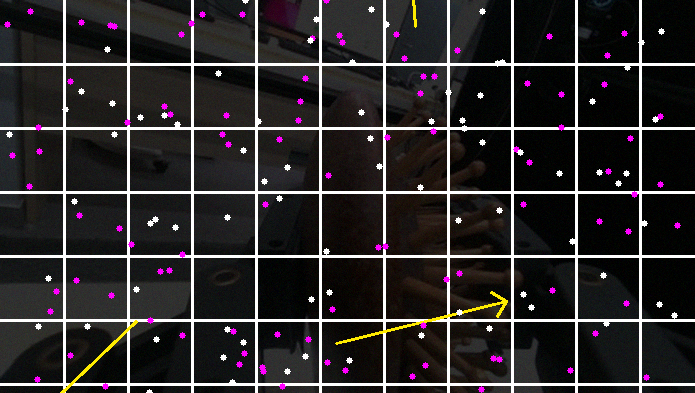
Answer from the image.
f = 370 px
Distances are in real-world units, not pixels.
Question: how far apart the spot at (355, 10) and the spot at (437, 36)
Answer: 3.7 m

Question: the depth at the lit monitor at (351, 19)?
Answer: 1.5 m

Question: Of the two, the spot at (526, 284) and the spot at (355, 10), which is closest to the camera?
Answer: the spot at (526, 284)

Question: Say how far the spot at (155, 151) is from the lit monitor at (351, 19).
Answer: 1.1 m

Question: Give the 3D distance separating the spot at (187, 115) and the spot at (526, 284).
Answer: 1.3 m

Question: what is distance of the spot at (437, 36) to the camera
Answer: 4.8 m

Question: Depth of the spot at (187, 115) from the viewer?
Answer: 1.2 m

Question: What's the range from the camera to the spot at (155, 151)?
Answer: 1.7 m

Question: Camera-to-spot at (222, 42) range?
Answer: 1.1 m

